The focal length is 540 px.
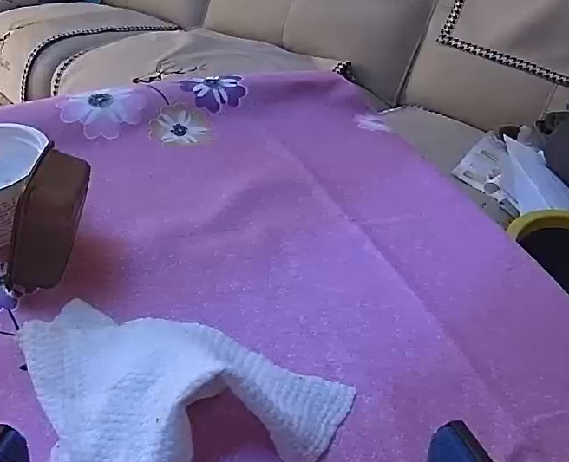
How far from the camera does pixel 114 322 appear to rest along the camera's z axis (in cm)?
25.3

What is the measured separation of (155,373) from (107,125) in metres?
0.26

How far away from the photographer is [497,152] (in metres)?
1.02

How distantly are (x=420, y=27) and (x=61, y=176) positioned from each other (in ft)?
4.08

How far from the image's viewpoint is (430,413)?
9.27 inches

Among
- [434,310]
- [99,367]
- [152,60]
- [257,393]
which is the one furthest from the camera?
[152,60]

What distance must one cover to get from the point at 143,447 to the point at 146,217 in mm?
177

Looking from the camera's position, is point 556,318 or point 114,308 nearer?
point 114,308

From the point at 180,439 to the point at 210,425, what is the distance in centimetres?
4.0

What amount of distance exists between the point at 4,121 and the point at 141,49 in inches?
38.60

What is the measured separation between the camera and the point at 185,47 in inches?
50.14

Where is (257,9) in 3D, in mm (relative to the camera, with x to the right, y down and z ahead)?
(-67, -668, 1506)

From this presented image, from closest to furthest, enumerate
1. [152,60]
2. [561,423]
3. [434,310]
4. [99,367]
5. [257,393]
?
[257,393]
[99,367]
[561,423]
[434,310]
[152,60]

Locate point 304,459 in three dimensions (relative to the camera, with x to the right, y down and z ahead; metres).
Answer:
(0.009, 0.092, 0.203)

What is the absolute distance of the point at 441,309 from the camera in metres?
0.30

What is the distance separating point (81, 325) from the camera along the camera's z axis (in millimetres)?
246

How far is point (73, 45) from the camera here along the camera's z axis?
1.37m

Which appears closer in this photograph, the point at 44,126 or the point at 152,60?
the point at 44,126

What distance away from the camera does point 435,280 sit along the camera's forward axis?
1.037 ft

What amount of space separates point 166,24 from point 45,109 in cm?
141.8

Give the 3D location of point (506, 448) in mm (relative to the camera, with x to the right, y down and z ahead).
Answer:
(108, 99, 223)

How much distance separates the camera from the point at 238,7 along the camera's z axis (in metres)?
1.55

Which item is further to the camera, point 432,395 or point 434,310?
point 434,310
